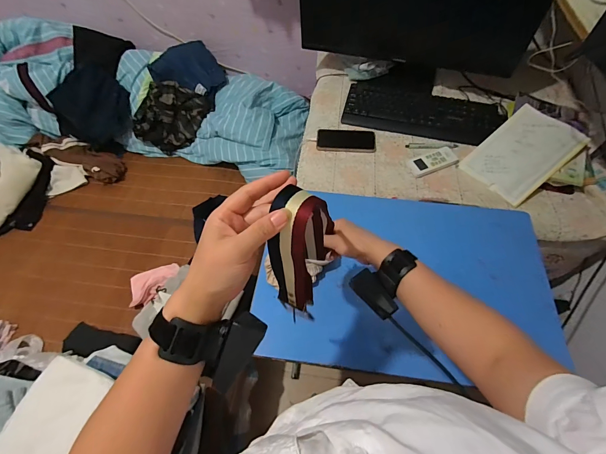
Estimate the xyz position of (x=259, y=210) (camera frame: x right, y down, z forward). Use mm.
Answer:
(-42, -15, 302)

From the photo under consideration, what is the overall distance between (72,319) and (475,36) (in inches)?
57.03

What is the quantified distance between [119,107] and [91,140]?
0.585 ft

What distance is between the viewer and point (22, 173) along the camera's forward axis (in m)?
1.18

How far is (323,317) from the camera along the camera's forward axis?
2.071 ft

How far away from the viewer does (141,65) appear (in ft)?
4.30

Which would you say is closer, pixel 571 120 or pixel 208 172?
pixel 571 120

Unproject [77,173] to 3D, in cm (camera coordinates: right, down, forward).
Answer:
(-92.3, -22.0, 129.2)

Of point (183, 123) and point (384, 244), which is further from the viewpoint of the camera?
point (183, 123)

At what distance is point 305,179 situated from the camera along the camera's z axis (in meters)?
0.84

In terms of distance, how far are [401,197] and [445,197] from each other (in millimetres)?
111

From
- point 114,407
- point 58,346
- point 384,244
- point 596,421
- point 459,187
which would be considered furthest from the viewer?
point 58,346

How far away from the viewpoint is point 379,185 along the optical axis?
825mm

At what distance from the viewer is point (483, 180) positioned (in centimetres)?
80.4

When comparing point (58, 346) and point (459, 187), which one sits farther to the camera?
point (58, 346)

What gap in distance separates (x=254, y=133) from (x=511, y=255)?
92.7 centimetres

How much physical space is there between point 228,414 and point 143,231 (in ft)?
2.19

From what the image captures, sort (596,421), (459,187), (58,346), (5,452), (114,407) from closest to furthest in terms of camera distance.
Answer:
(596,421), (114,407), (5,452), (459,187), (58,346)

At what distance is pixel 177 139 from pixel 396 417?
134.2 cm

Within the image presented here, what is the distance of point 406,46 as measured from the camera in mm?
1031

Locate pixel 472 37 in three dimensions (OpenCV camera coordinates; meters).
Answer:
(0.490, -0.547, 0.908)

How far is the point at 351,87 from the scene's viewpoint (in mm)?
996

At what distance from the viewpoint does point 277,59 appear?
138.0 cm
